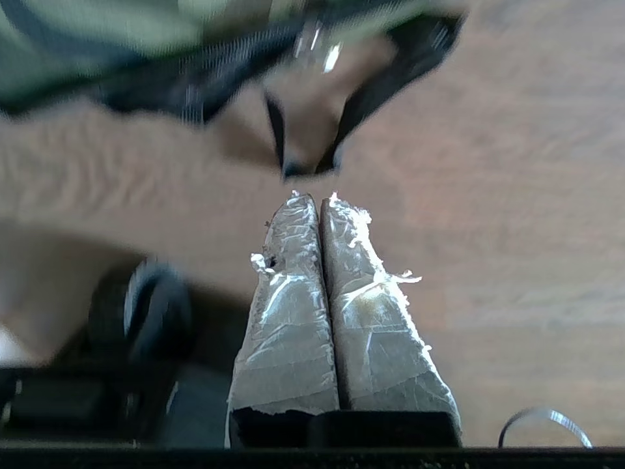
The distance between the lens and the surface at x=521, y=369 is six hundred twenty-nine millimetres.
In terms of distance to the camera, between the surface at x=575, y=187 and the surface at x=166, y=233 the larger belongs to the surface at x=166, y=233.
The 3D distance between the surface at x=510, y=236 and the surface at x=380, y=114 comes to two hundred two millimetres.
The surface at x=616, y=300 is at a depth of five hundred fourteen millimetres.
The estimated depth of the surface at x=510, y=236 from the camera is four hundred sixty-three millimetres.
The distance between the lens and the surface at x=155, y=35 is one hundred eighty-nine millimetres.
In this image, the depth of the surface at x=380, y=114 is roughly three hundred eighty-three millimetres.
